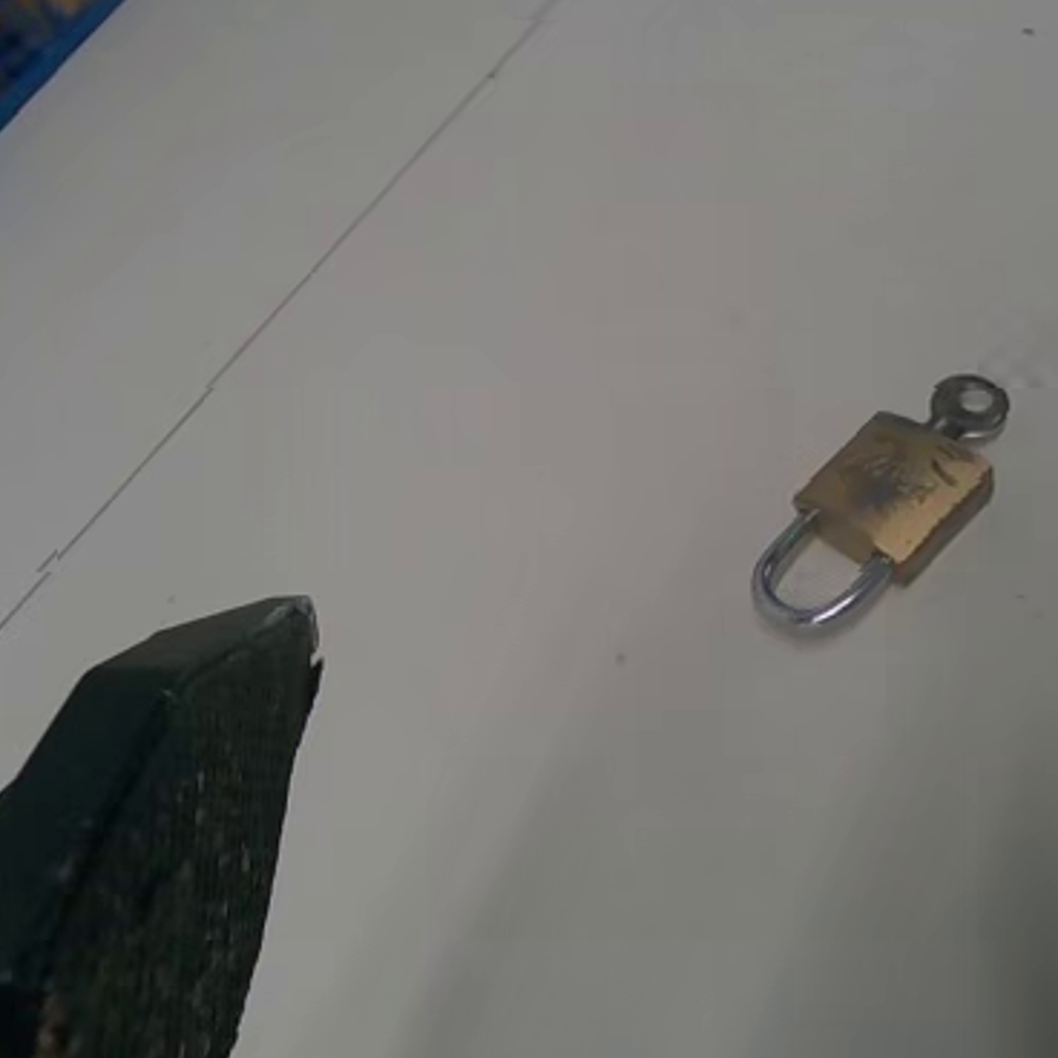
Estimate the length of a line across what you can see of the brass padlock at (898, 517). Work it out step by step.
Actual span ≈ 2.4 cm
Endpoints: (835, 454), (935, 554)
Span in the image = √((935 − 835)² + (554 − 454)²) = 141 px
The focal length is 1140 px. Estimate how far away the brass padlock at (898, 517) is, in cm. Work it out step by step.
Distance = focal length × actual span / span in the image = 1140 × 2.4 / 141 = 19.4 cm
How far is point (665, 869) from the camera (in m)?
0.167
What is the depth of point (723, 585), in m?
0.195
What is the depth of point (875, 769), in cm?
16.5
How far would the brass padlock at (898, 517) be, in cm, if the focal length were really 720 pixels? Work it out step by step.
Distance = focal length × actual span / span in the image = 720 × 2.4 / 141 = 12.3 cm
